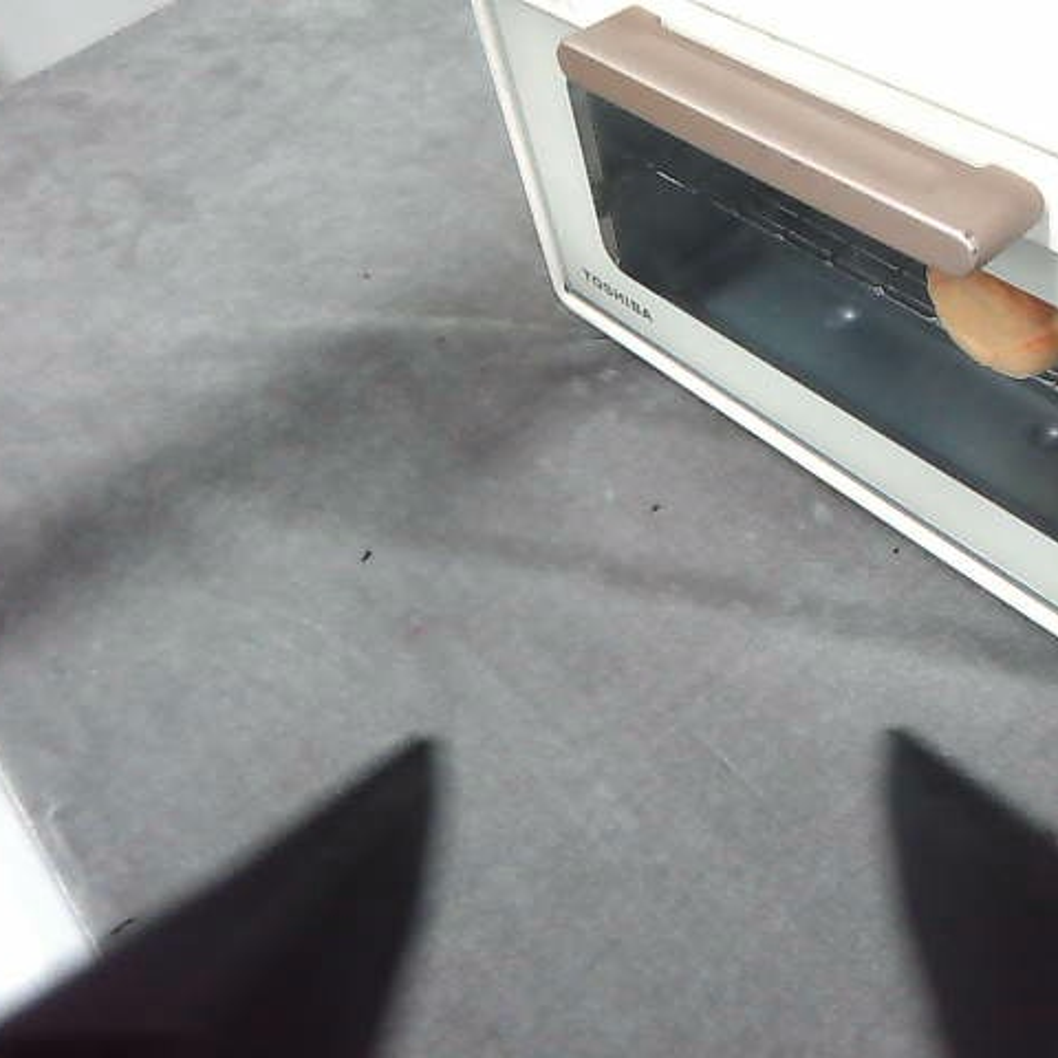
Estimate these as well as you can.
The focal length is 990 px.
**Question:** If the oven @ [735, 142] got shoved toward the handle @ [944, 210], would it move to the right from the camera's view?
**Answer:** yes

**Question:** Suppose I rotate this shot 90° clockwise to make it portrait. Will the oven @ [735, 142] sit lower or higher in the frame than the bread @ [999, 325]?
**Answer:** higher

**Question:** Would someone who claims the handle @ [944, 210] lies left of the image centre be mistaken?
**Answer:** yes

